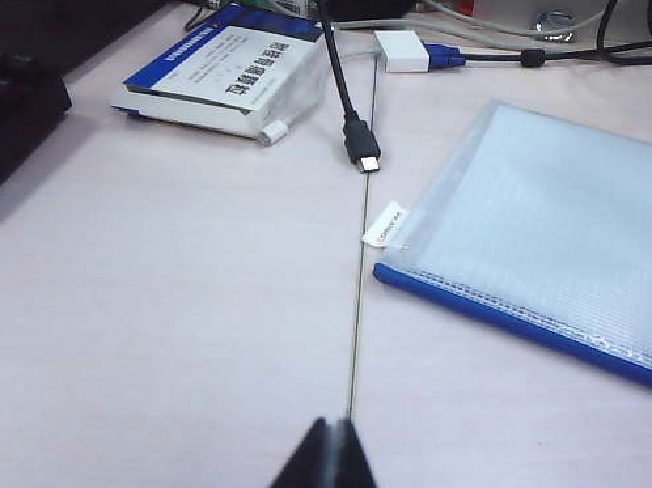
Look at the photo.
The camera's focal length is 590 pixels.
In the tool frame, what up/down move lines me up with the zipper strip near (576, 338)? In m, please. 0.114 down
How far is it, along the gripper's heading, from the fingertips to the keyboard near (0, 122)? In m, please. 0.245
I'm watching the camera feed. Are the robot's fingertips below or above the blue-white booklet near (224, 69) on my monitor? below
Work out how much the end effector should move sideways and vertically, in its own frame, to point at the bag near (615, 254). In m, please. 0.138 right, 0.115 down
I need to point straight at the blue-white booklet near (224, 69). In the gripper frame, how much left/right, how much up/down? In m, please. 0.115 left, 0.046 down
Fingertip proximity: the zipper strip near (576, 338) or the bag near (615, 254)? zipper strip
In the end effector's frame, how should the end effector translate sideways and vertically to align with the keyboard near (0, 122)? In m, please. 0.210 left, 0.043 down
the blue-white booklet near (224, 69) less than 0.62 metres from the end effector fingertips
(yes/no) yes
